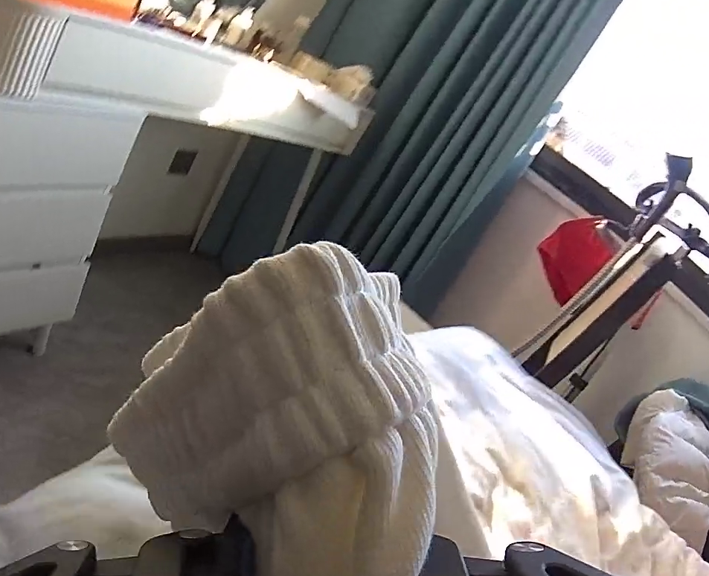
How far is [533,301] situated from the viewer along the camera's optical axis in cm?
160.8

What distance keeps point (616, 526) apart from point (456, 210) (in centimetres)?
122.8

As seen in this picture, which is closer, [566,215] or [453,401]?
[453,401]

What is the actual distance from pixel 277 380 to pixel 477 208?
5.107 ft

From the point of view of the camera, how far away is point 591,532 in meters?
0.439

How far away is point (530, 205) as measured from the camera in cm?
160.6

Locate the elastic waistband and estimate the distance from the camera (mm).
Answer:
(288,380), 97 mm

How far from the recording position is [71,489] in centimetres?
22.5

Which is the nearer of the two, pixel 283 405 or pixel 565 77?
pixel 283 405

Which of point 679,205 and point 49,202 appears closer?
point 49,202

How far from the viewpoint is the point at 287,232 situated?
1767mm

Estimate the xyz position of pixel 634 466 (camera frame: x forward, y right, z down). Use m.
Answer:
(1.065, 0.629, 0.364)

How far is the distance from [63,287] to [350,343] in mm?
1131

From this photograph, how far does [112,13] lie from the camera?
0.830 metres

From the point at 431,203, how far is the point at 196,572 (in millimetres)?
1626

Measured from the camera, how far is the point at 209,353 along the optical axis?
0.101 m

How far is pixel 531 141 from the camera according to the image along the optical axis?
1509mm

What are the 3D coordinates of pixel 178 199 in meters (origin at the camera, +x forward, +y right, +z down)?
(1.794, -0.583, -0.310)
